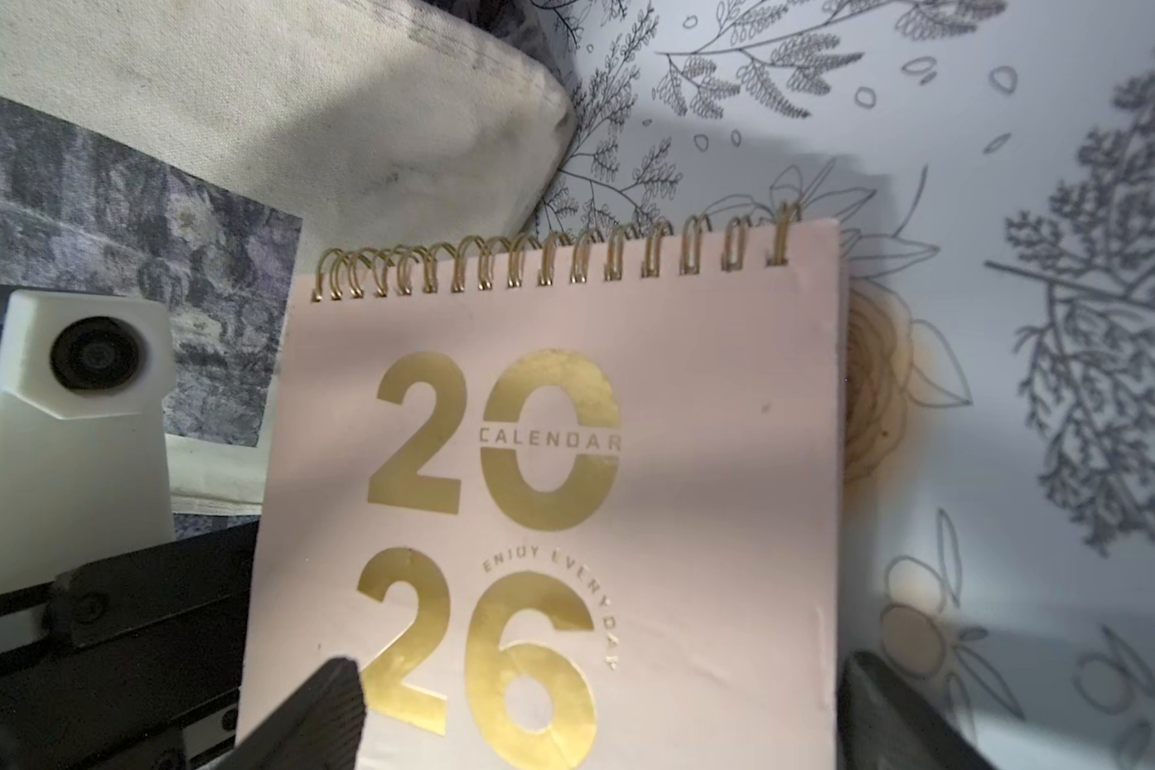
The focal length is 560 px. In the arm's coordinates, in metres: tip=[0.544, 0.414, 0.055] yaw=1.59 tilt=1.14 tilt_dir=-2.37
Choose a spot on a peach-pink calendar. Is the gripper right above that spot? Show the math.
Peach-pink calendar: pixel (567, 514)
Where the gripper would land: (619, 683)
Offset right in the image ≈ -0.007 m
Offset up in the image ≈ 0.027 m
Image right, in the arm's axes = (cos(yaw), sin(yaw)) = (cos(1.59), sin(1.59)) = (-0.019, 1.000)
Image up, in the arm's axes = (-sin(yaw), cos(yaw)) = (-1.000, -0.019)
Move = offset right × image right + offset up × image up = -0.007 × (-0.019, 1.000) + 0.027 × (-1.000, -0.019) = (-0.027, -0.008) m
New position = tip + move = (0.544, 0.414) + (-0.027, -0.008) = (0.517, 0.406) m
Length of the move = √((-0.027)² + (-0.008)²) = 0.028 m
Lined up (within 0.02 m)? 0.028 ≥ 0.02, so no
